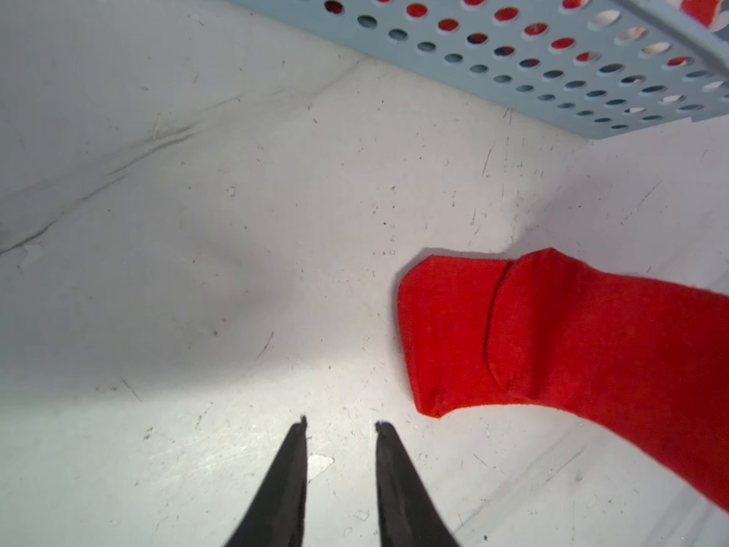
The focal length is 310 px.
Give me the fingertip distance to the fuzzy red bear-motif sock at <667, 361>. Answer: 13.8 cm
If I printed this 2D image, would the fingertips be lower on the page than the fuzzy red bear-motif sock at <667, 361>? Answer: yes
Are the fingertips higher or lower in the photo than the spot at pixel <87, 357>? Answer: lower
